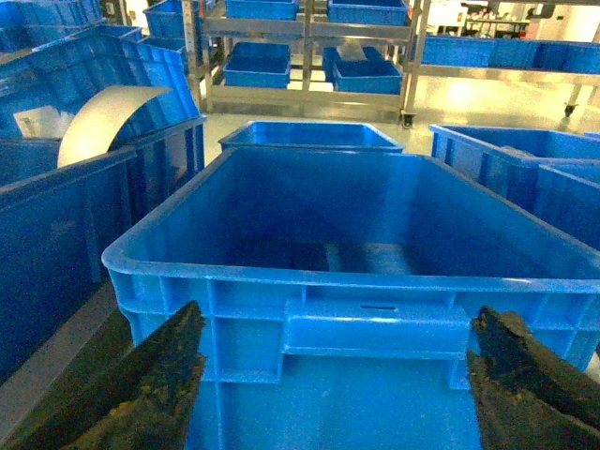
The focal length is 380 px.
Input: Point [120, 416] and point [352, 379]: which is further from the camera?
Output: Point [352, 379]
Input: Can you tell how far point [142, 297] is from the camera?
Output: 21.7 centimeters
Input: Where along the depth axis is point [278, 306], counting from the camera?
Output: 21.2 centimeters
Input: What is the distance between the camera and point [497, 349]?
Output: 8.8 centimeters
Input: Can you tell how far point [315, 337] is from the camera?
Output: 20.8 centimeters
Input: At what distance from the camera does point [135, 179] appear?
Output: 59.7 centimeters
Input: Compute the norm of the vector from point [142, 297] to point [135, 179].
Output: 43.8 centimeters
